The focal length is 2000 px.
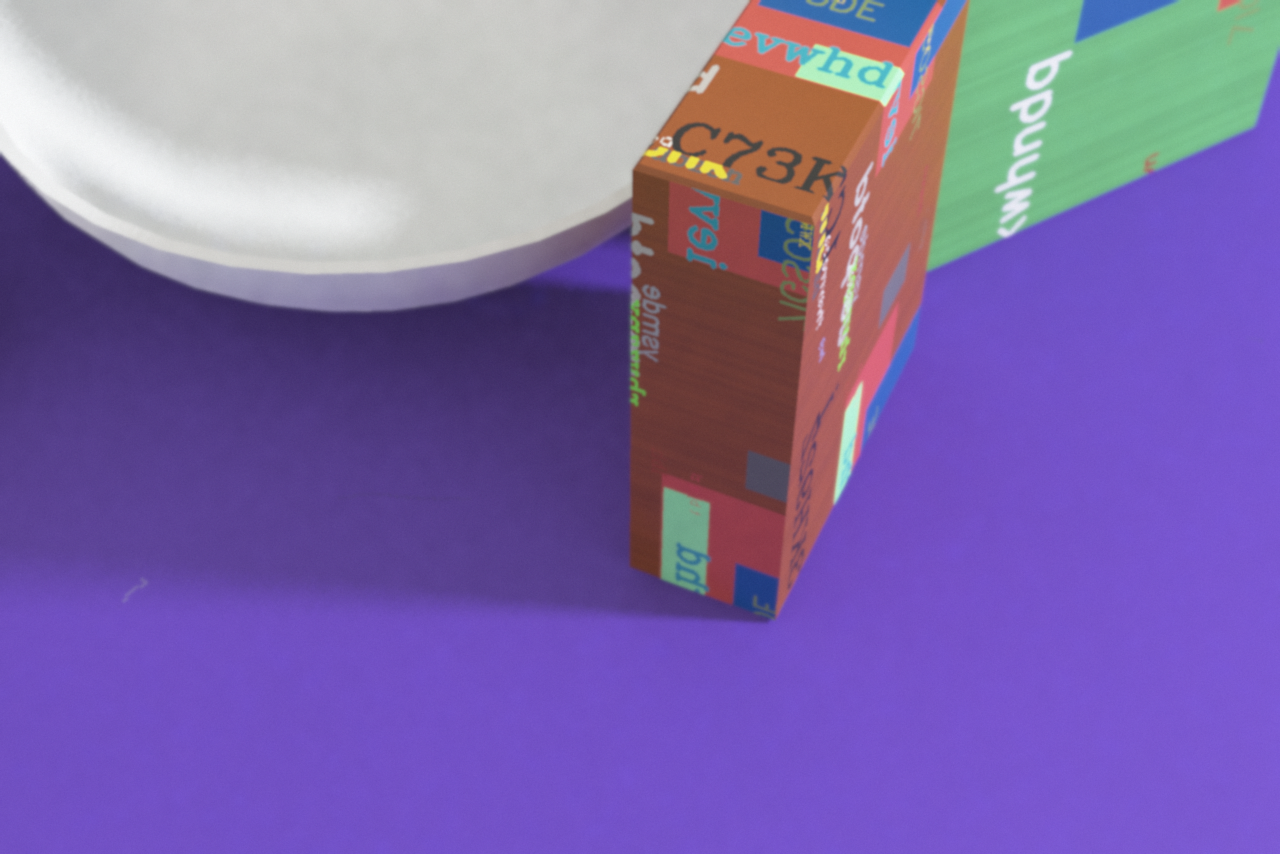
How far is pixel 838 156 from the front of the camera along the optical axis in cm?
28.7

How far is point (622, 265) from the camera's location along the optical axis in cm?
40.9

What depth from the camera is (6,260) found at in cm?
40.9

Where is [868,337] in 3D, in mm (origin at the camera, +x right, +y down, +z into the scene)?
(39, -15, 344)

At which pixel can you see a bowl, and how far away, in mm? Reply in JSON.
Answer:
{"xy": [346, 134], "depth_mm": 429}

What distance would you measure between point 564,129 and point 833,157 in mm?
151

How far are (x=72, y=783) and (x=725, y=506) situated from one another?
11.7 cm

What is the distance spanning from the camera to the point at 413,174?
42.0cm

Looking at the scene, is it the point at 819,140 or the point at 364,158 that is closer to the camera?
the point at 819,140

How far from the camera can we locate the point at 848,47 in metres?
0.304

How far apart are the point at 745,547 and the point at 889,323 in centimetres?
5.2

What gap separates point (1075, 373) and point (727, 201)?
0.431 feet

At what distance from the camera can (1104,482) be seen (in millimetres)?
372

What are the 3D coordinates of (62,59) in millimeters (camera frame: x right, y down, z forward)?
(-121, -77, 417)

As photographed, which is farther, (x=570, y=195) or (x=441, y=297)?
(x=570, y=195)

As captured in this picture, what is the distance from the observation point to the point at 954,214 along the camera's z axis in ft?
1.309

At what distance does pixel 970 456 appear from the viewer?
1.232 ft

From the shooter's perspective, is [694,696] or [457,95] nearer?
[694,696]
